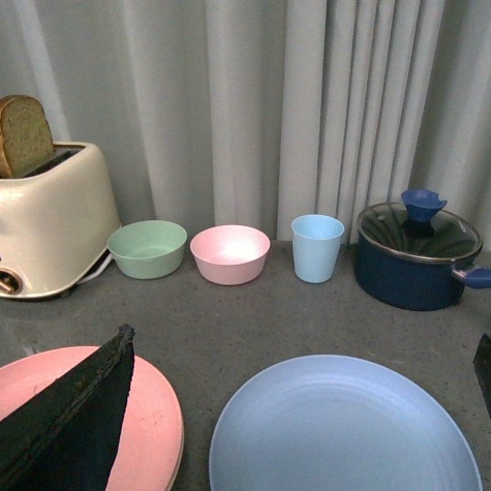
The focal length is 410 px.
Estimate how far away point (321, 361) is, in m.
0.435
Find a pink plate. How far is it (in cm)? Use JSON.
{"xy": [145, 469], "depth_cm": 34.1}
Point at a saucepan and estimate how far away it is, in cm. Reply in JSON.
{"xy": [418, 253], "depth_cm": 51.2}
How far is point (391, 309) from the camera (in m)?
0.554
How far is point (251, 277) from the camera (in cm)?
59.8
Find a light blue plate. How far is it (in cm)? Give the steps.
Position in the image: (319, 424)
Opposite edges: (216, 425), (456, 425)
Size in the image = 456 − 216 = 240 px
True size ≈ 21.5 cm
Depth = focal length × true size ÷ size in the image = 410 × 21.5 ÷ 240 = 36.7 cm
